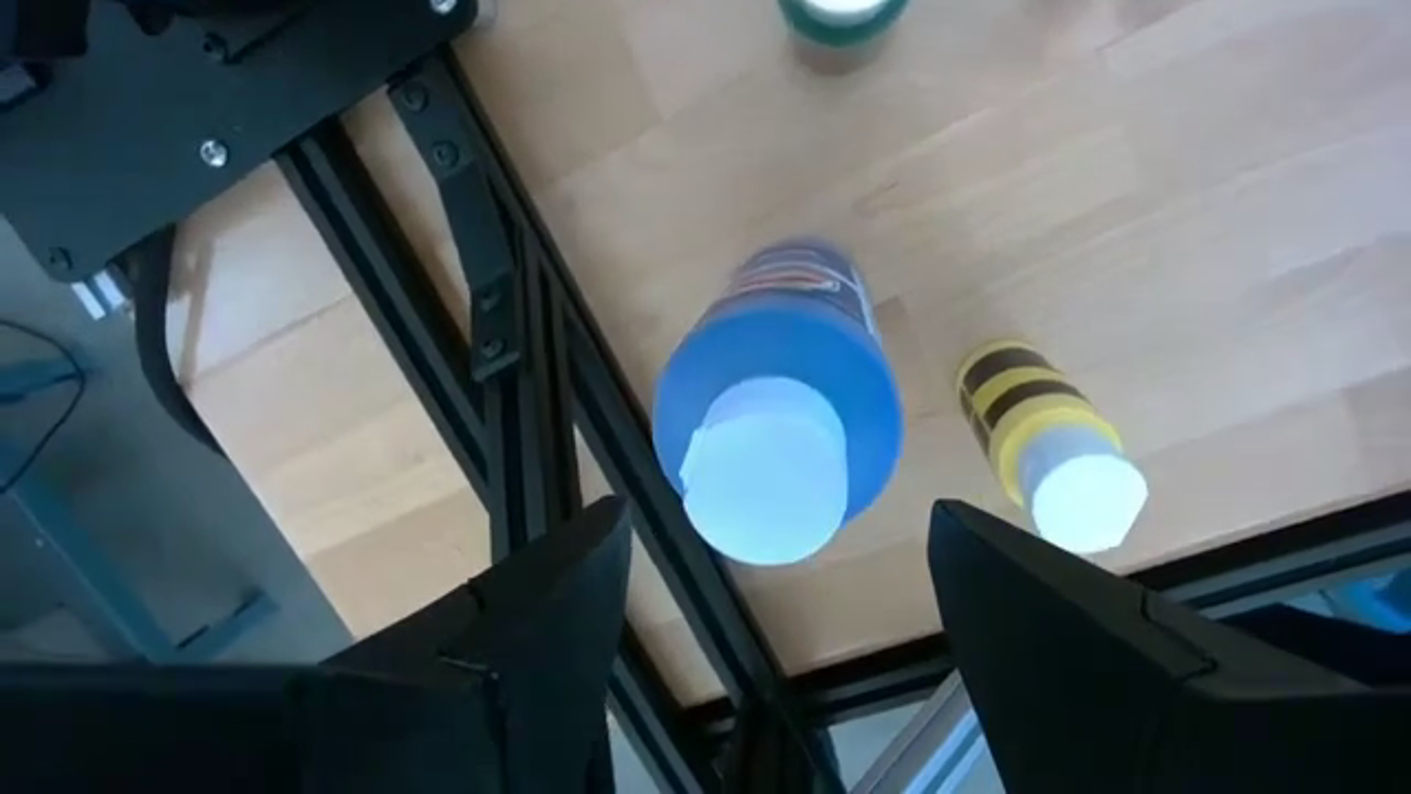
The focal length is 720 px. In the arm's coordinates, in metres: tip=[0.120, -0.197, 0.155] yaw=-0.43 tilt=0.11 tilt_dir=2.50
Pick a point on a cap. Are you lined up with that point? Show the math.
Cap: at (766, 453)
Spot straight below the gripper: (779, 501)
Offset right in the image ~ -0.002 m
Offset up in the image ~ 0.008 m
Image right, in the arm's axes = (cos(yaw), sin(yaw)) = (cos(-0.43), sin(-0.43)) = (0.909, -0.417)
Image up, in the arm's axes = (-sin(yaw), cos(yaw)) = (0.417, 0.909)
Move = offset right * image right + offset up * image up = -0.002 * (0.909, -0.417) + 0.008 * (0.417, 0.909) = (0.002, 0.008) m
Goal = tip + move = (0.120, -0.197) + (0.002, 0.008) = (0.122, -0.189) m
Length of the move = sqrt(0.002**2 + 0.008**2) = 0.008 m
Lined up (within 0.02 m)? 0.008 < 0.02, so yes
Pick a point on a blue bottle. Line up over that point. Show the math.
Blue bottle: at (777, 411)
Spot straight below the gripper: (779, 501)
Offset right in the image ~ 0.000 m
Offset up in the image ~ 0.013 m
Image right, in the arm's axes = (cos(yaw), sin(yaw)) = (cos(-0.43), sin(-0.43)) = (0.909, -0.417)
Image up, in the arm's axes = (-sin(yaw), cos(yaw)) = (0.417, 0.909)
Move = offset right * image right + offset up * image up = 0.000 * (0.909, -0.417) + 0.013 * (0.417, 0.909) = (0.005, 0.012) m
Goal = tip + move = (0.120, -0.197) + (0.005, 0.012) = (0.125, -0.185) m
Length of the move = sqrt(0.005**2 + 0.012**2) = 0.013 m
Lined up already (within 0.02 m)? 0.013 < 0.02, so yes
